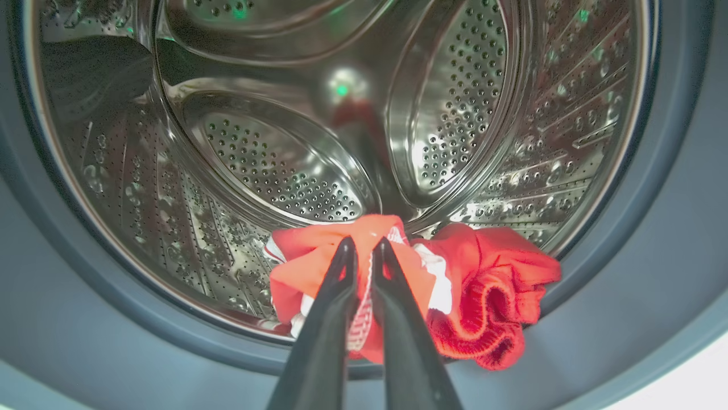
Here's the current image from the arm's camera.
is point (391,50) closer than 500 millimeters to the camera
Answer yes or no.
yes
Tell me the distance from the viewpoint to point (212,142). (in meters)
0.375 meters from the camera.
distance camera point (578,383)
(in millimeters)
It's roughly 135 millimeters from the lens.
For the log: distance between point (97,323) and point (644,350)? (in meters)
approx 0.264 meters
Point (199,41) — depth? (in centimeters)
Approximately 31.6 centimeters.
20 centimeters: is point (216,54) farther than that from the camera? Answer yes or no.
yes
